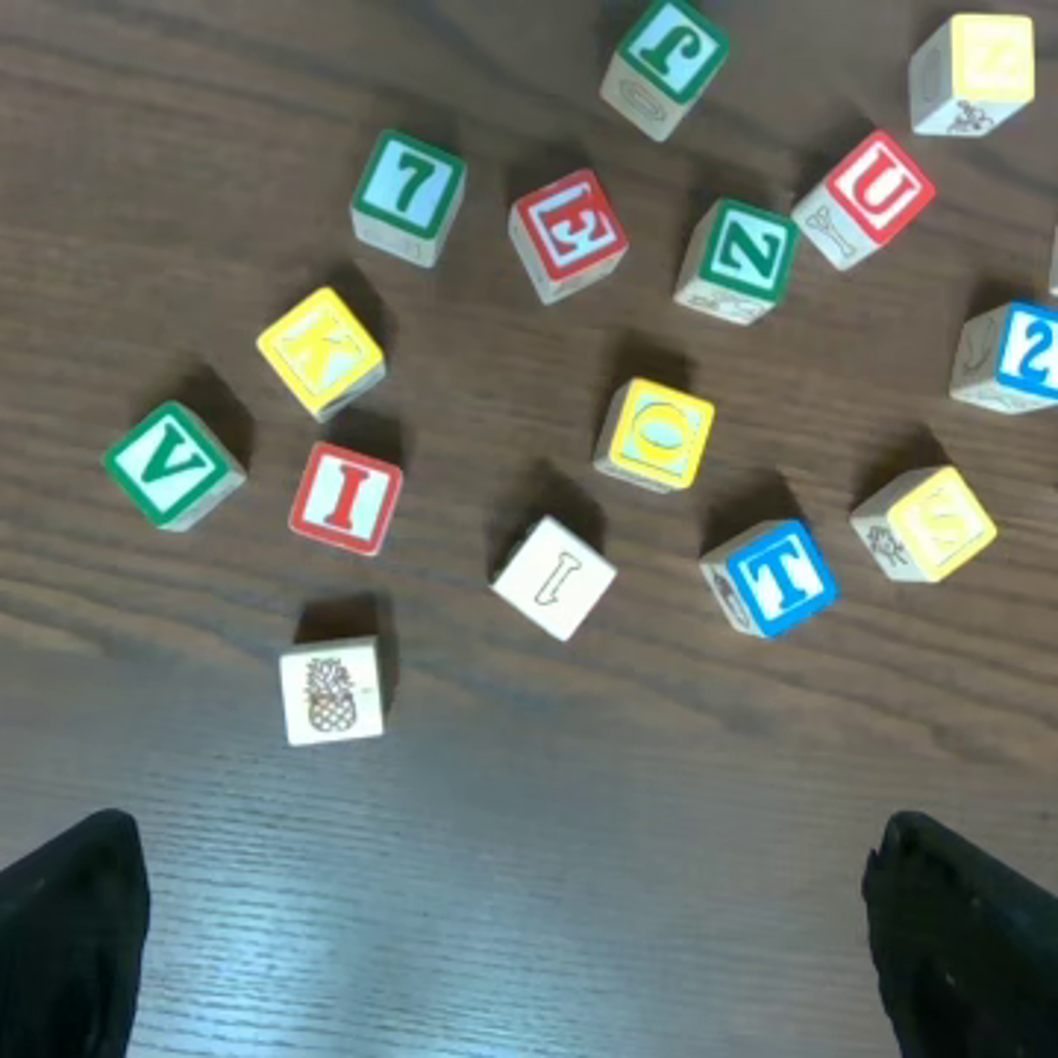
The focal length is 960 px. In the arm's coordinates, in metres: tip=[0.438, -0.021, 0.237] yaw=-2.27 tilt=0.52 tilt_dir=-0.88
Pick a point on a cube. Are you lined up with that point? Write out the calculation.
Cube: pixel (177, 471)
Spot straight below the gripper: (422, 663)
Gap right in the picture ≈ -0.078 m
Gap up in the picture ≈ 0.062 m
Picture right, in the arm's axes = (cos(yaw), sin(yaw)) = (cos(-2.27), sin(-2.27)) = (-0.644, -0.765)
Picture up, in the arm's axes = (-sin(yaw), cos(yaw)) = (0.765, -0.644)
Move = gap right · picture right + gap up · picture up = -0.078 · (-0.644, -0.765) + 0.062 · (0.765, -0.644) = (0.098, 0.020) m
New position = tip + move = (0.438, -0.021) + (0.098, 0.020) = (0.536, -0.001) m
Length of the move = √(0.098² + 0.020²) = 0.100 m
Lined up (within 0.02 m)? 0.100 ≥ 0.02, so no
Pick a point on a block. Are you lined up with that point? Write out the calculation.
Block: pixel (921, 524)
Spot straight below the gripper: (422, 663)
Gap right in the picture ≈ 0.167 m
Gap up in the picture ≈ 0.050 m
Picture right, in the arm's axes = (cos(yaw), sin(yaw)) = (cos(-2.27), sin(-2.27)) = (-0.644, -0.765)
Picture up, in the arm's axes = (-sin(yaw), cos(yaw)) = (0.765, -0.644)
Move = gap right · picture right + gap up · picture up = 0.167 · (-0.644, -0.765) + 0.050 · (0.765, -0.644) = (-0.069, -0.160) m
New position = tip + move = (0.438, -0.021) + (-0.069, -0.160) = (0.369, -0.181) m
Length of the move = √((-0.069)² + (-0.160)²) = 0.174 m
Lined up (within 0.02 m)? 0.174 ≥ 0.02, so no
